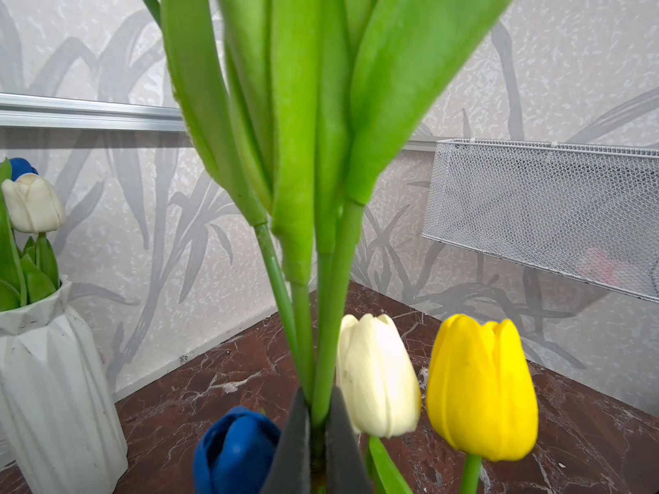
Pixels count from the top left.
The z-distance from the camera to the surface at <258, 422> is 9.2 centimeters.
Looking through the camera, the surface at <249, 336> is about 56.3 centimeters away.
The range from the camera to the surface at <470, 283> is 65.8 centimeters.
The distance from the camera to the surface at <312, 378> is 8.0 centimeters.
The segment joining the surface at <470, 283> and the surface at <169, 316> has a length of 64.5 centimeters.
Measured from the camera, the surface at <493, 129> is 56.4 centimeters away.
